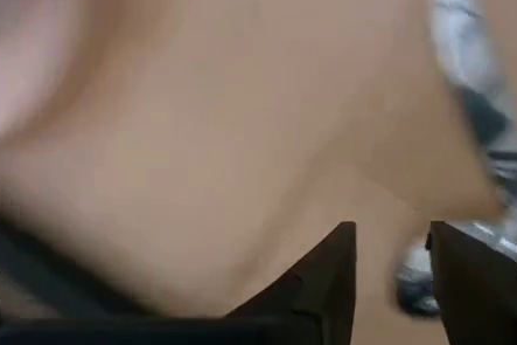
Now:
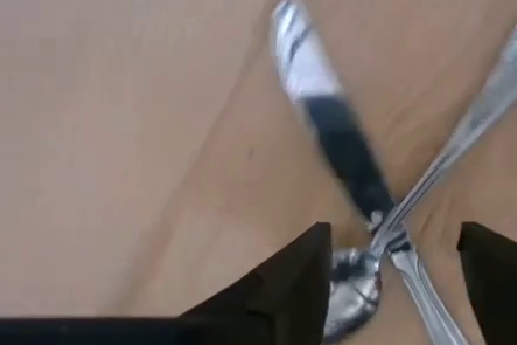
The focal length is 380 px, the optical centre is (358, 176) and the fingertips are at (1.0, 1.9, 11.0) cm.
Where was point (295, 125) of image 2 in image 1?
[441, 92]
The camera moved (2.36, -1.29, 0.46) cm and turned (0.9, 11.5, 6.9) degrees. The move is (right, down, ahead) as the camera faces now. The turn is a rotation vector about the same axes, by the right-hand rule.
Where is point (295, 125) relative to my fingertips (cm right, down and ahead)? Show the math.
In image 1: (441, 92)
Lens distortion: small
Corrected for the turn = (441, 92) rotated by (-0.9, -11.5, -6.9) degrees = (353, 95)
Shift in x = 353 - 295 = 58 px
Pixels from centre = 353 - 358 = -5 px
Depth = (focal length * move right - pixels from centre * move ahead) / shift = (380 * 2.36 - (-5) * 0.46) / 58 = (896.8 - (-2.3)) / 58 = 899.1 / 58 = 15.5 cm
Right of the camera = (x - centre x) * depth / focal length = (295 - 358) * 15.5 / 380 = -2.6 cm
Down from the camera = (y - centre y) * depth / focal length = (125 - 176) * 15.5 / 380 = -2.1 cm
From the fingertips = (right, down, depth) - fingertips = (-2.6, -2.1, 15.5) - (1.0, 1.9, 11.0) = (-3.6, -4.0, 4.5) cm
Would the fingertips close on that exact spot? no
